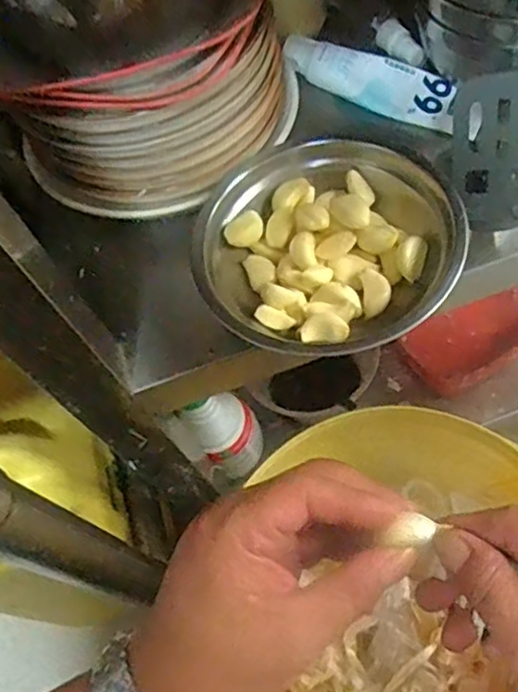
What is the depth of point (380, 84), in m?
0.479
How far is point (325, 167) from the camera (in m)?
0.383
